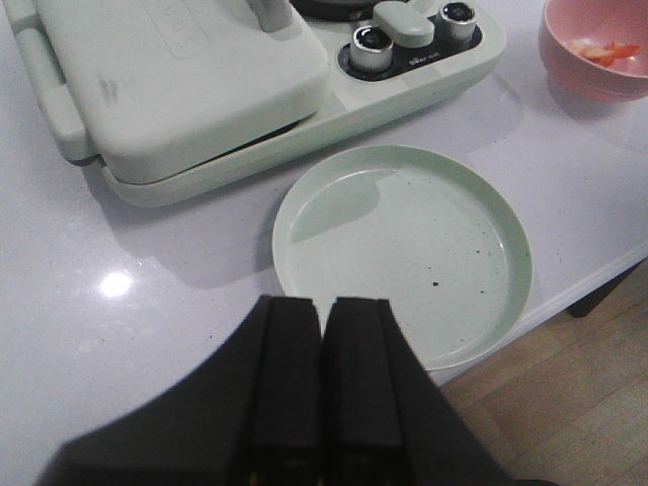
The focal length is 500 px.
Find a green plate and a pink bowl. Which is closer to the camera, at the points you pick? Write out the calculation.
Green plate: at (397, 223), depth ≈ 38.3 cm
Pink bowl: at (601, 22), depth ≈ 49.5 cm
Comparison: 38.3 < 49.5
Closer to the camera: green plate
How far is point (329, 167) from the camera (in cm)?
39.4
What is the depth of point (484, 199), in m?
0.390
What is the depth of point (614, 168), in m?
0.432
